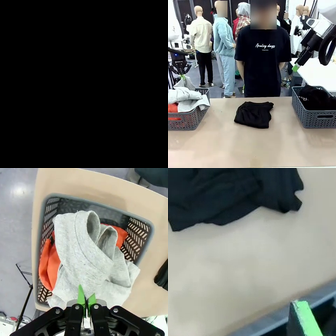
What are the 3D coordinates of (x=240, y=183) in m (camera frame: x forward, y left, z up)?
(0.477, 0.018, 0.114)

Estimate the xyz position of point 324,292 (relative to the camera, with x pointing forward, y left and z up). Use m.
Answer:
(0.437, -0.112, -0.062)

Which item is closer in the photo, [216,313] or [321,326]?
[321,326]

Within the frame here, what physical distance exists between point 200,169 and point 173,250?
147mm

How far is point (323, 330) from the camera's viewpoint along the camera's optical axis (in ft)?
1.241

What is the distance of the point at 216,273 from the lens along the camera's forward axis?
498mm

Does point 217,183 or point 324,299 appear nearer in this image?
point 324,299

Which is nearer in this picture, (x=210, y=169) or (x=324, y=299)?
(x=324, y=299)

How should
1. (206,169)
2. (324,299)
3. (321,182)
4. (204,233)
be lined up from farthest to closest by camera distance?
(321,182)
(204,233)
(206,169)
(324,299)

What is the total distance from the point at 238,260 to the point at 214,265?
0.042 metres

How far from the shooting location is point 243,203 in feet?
1.623

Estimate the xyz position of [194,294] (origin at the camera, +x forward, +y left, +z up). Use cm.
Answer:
(48.9, 9.7, -7.4)

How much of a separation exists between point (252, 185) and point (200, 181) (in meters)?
0.087

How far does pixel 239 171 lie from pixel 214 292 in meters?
0.210

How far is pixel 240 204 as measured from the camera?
493mm

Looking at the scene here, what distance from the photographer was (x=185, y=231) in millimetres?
495

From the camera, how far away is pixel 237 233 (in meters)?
0.509

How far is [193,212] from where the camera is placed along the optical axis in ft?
1.556

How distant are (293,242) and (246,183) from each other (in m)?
0.136

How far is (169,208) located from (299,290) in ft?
0.882

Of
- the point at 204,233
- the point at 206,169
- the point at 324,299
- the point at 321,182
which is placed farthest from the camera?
the point at 321,182

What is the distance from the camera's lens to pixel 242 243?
0.509 meters

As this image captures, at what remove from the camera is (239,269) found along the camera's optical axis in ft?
1.655
